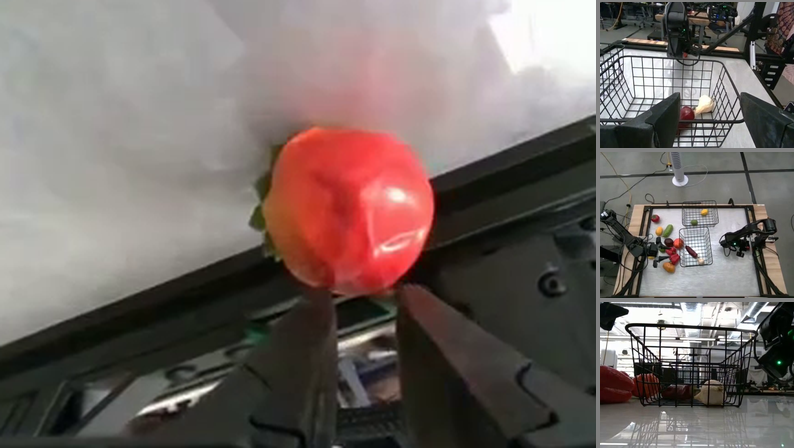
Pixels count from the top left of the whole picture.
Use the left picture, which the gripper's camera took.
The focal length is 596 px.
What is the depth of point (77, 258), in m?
0.145
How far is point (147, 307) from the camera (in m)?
0.170
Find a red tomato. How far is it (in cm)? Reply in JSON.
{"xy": [346, 211], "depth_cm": 10.3}
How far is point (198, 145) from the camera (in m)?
0.114
